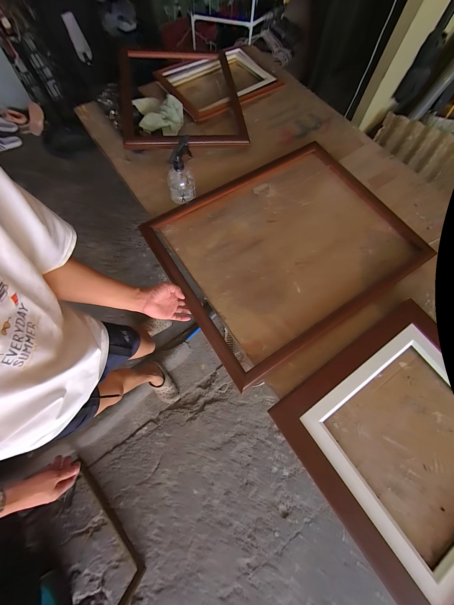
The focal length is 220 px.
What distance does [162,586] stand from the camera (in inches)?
38.98

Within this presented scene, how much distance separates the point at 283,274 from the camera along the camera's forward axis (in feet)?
2.163

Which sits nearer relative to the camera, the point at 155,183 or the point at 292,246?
the point at 292,246

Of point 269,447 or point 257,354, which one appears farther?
point 269,447

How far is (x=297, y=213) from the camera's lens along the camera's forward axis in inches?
28.85

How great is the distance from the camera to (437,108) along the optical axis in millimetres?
1130

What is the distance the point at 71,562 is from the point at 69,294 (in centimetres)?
140.5

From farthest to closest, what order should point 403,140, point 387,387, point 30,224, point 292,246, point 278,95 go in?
1. point 403,140
2. point 278,95
3. point 292,246
4. point 387,387
5. point 30,224

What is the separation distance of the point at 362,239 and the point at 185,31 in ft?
7.166

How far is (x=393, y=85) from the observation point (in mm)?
1105

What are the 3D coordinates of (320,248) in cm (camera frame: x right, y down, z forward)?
(29.0, -16.8, 68.4)

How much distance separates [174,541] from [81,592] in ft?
1.452

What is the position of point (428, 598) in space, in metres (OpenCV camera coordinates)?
(0.377, 0.553, 0.414)

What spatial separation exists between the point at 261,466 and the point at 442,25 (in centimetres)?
217.5

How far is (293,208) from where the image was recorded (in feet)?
2.427

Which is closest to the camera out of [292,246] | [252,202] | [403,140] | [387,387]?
[387,387]

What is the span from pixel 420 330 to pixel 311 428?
0.398m

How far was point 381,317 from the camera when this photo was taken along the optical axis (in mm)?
615

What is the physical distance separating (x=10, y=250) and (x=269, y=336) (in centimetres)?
52.4

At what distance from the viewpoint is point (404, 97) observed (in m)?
1.152

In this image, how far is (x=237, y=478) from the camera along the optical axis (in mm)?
1131

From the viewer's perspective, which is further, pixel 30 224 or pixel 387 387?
pixel 387 387

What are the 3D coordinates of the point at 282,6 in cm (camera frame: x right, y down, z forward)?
(35.9, -193.0, 144.2)
